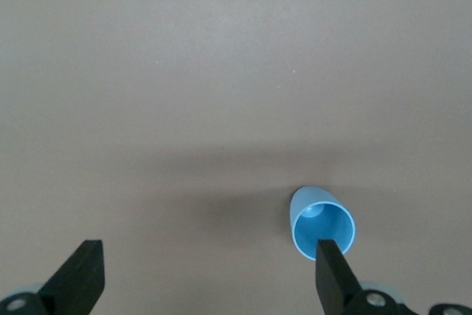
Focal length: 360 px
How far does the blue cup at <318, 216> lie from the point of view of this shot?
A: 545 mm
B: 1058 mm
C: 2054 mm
A: 545 mm
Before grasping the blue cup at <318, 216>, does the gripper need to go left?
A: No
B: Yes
A: No
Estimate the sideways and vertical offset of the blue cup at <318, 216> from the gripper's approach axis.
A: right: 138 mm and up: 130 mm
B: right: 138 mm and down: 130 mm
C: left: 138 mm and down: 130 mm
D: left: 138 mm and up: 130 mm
B: right: 138 mm and down: 130 mm
